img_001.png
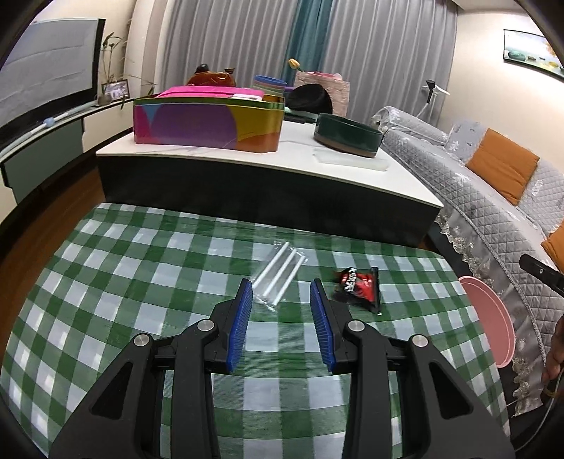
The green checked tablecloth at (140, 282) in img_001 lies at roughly 205 mm from the camera.
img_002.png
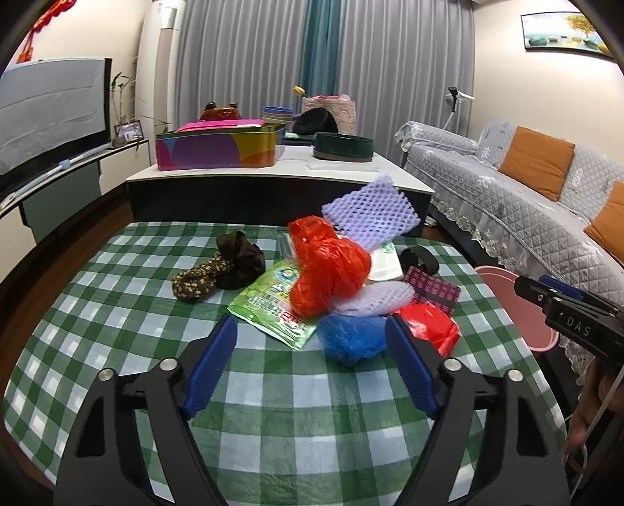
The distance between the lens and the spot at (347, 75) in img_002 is 1692 mm.
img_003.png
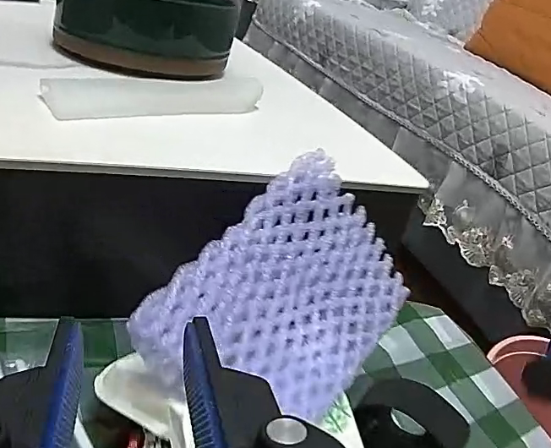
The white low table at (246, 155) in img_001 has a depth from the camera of 277 mm.
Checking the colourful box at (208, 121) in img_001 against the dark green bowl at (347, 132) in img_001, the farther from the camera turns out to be the dark green bowl.
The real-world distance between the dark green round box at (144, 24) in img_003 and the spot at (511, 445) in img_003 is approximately 368 mm.
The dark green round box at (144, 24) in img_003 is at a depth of 323 mm.
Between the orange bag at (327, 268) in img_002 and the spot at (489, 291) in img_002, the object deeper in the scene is the spot at (489, 291) in img_002.
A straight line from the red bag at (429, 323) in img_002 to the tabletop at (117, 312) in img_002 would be 360 mm long.
